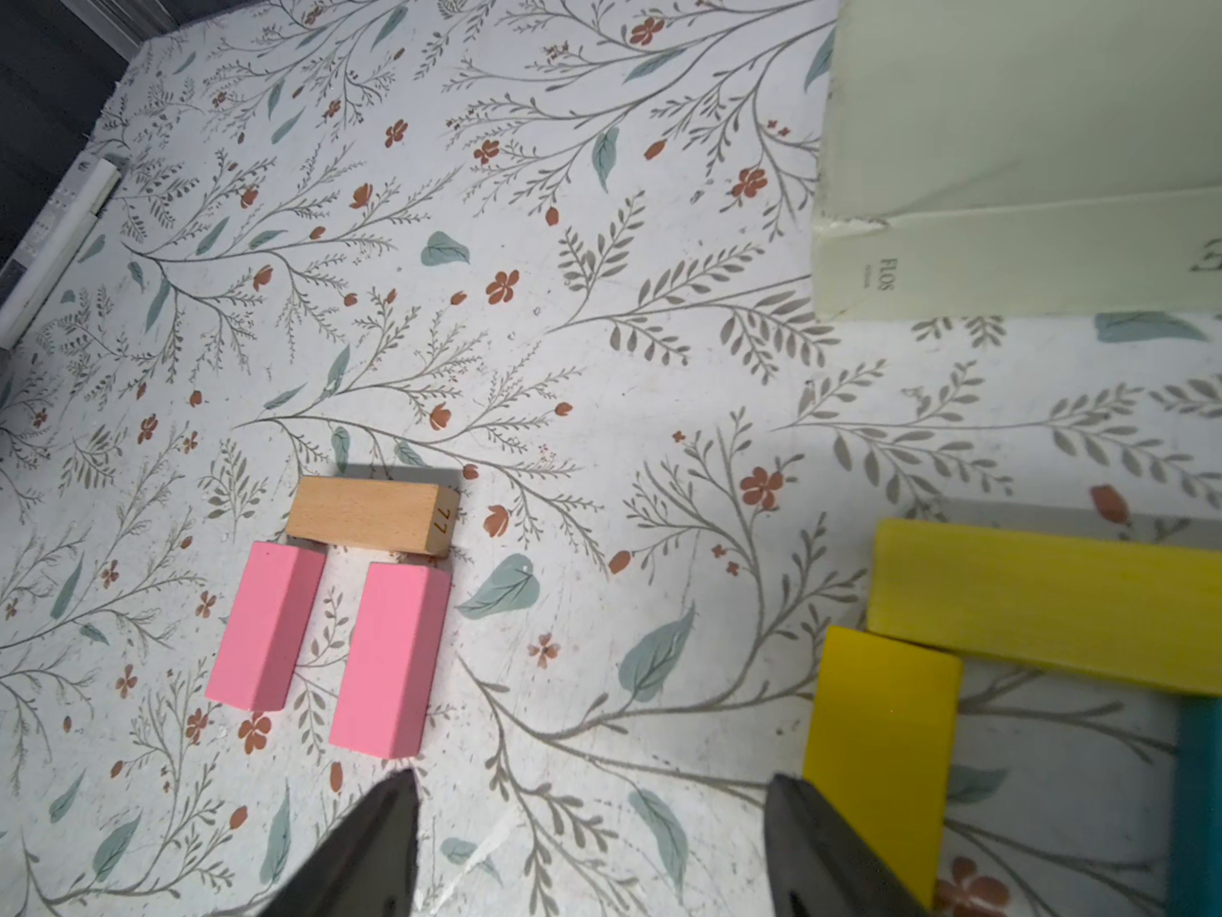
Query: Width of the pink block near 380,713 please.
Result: 1.2 inches
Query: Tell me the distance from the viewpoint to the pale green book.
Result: 5.2 inches
